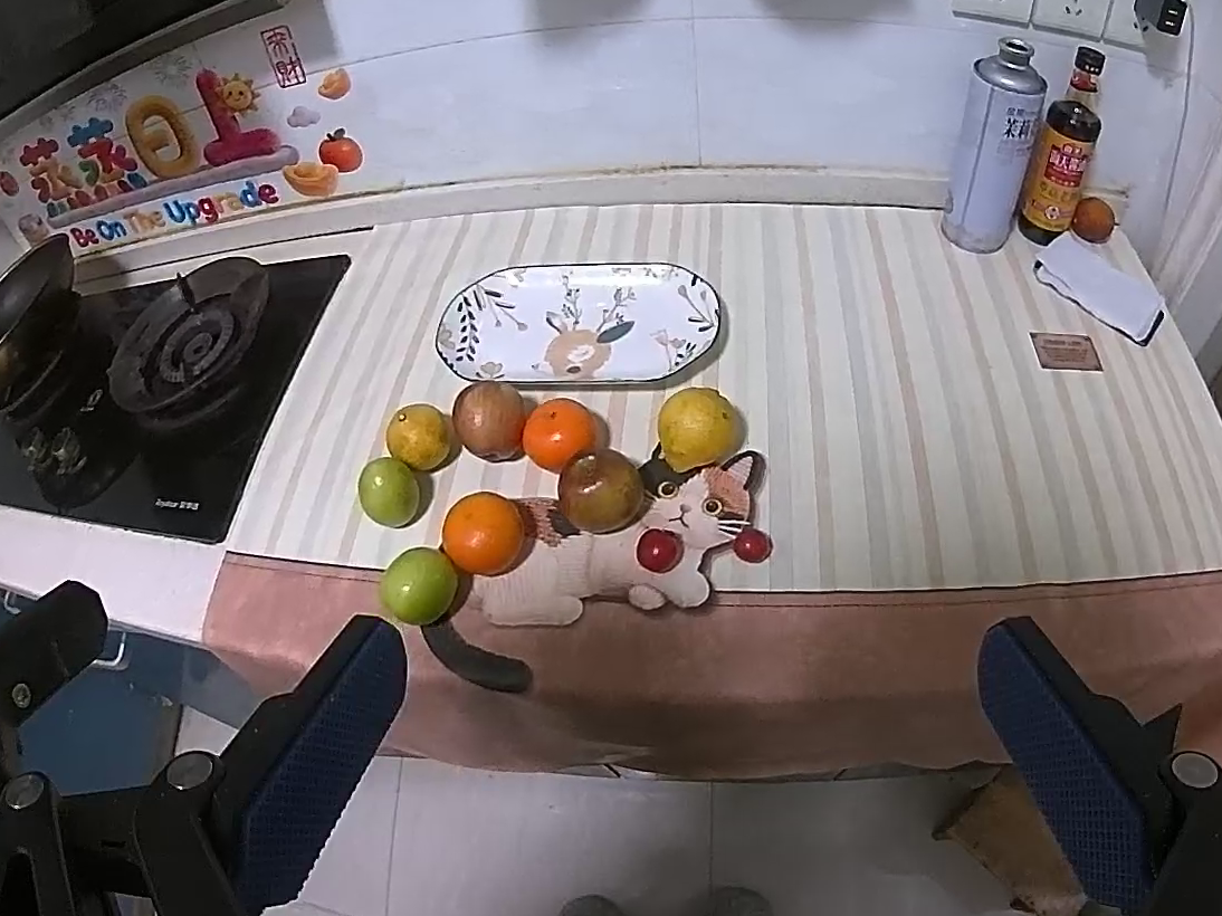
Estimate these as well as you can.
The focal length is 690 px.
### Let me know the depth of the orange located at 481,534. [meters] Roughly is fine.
0.49 m.

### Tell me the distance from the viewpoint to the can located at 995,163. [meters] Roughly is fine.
0.63 m.

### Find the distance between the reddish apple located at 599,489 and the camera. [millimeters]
503 mm.

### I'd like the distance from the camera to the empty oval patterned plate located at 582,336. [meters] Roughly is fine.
0.66 m.

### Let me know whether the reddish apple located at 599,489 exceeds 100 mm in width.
No.

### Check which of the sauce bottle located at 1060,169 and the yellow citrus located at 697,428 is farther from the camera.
The sauce bottle.

